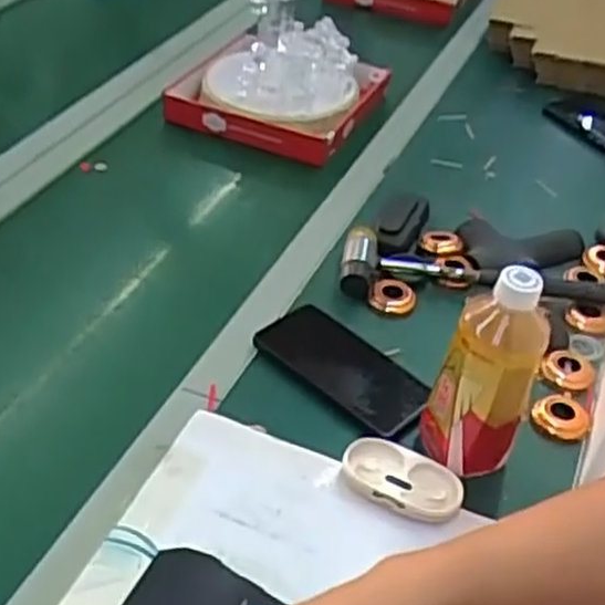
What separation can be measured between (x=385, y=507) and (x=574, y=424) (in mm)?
196

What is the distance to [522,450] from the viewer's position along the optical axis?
0.719 m

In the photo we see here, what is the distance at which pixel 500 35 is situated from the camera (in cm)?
132.6

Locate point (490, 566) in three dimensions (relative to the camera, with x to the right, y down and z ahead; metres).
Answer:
(0.092, 0.130, 0.421)

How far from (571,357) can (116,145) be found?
59.0cm

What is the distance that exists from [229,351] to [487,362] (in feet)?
0.841

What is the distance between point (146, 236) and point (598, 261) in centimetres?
58.9

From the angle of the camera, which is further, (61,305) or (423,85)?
(423,85)

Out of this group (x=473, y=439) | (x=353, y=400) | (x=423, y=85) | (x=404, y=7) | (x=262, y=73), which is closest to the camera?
(x=473, y=439)

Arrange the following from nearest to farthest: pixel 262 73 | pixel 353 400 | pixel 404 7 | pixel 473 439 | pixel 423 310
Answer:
pixel 473 439 < pixel 353 400 < pixel 423 310 < pixel 262 73 < pixel 404 7

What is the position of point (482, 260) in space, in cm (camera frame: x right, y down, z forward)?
(18.4, -4.3, 88.6)

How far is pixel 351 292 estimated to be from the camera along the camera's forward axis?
0.850 m

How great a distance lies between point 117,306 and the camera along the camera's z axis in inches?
33.58

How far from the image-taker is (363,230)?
90.0 cm

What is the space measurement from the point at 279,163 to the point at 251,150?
4.1 centimetres

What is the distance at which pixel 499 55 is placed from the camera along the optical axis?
4.268 feet

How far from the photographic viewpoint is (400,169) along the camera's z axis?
3.478 ft

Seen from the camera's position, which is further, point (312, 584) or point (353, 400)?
point (353, 400)

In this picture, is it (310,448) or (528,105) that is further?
(528,105)

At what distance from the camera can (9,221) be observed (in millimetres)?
990

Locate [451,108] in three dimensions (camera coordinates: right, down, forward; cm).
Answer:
(20.4, -26.4, 118.7)

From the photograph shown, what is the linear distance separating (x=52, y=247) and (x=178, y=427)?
43.0 centimetres

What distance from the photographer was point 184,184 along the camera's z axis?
3.842 ft
